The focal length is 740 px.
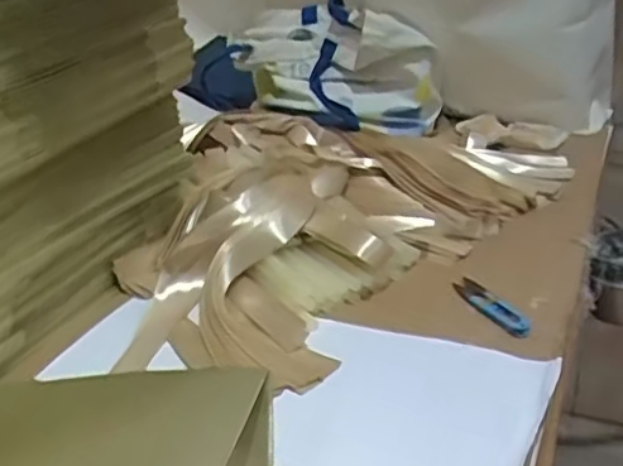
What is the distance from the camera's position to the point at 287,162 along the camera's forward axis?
2.820 feet

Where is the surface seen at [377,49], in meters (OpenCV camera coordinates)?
(0.088, -0.245, 0.978)

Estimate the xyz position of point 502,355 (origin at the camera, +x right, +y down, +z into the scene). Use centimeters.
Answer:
(15.8, 10.1, 61.1)

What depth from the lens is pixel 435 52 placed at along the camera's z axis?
3.233ft

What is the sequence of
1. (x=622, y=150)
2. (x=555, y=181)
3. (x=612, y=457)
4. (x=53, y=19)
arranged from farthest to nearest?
1. (x=612, y=457)
2. (x=622, y=150)
3. (x=555, y=181)
4. (x=53, y=19)

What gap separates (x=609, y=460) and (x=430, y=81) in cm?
88.1

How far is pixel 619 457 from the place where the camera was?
1453 mm

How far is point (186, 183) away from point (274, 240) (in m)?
0.21

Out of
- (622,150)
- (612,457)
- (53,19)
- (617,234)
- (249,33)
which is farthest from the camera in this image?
(612,457)

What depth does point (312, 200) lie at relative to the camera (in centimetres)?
78.3

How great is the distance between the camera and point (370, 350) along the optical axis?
62.7 cm

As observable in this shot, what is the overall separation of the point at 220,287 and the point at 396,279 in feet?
0.59

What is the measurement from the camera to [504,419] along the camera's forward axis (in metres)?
0.56

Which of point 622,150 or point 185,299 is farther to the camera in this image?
point 622,150

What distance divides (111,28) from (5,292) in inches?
9.88

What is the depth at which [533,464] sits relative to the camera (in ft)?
1.64

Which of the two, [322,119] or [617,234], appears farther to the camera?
[322,119]

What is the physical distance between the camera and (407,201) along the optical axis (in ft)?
2.74

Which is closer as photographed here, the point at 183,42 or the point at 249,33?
the point at 183,42

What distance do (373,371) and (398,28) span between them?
1.754ft

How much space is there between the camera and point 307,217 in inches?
30.87

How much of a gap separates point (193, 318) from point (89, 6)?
0.968 ft

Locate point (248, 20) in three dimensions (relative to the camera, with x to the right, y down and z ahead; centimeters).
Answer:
(-9.4, -31.6, 108.8)
